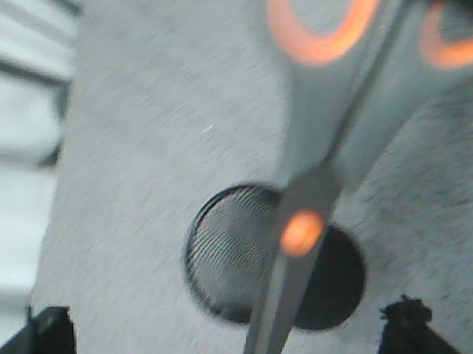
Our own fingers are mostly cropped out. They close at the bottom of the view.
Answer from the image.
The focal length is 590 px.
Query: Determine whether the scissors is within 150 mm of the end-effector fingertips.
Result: Yep.
